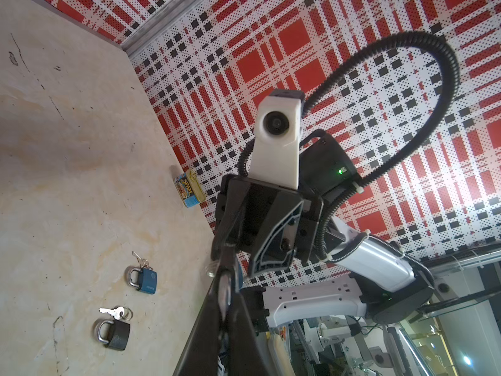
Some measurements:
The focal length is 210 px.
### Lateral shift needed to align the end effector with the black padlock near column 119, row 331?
left: 14.7 centimeters

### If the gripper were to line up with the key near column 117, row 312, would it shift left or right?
left

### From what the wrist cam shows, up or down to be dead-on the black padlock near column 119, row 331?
down

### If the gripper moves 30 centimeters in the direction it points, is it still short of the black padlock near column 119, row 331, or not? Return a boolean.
false

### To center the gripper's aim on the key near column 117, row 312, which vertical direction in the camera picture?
down

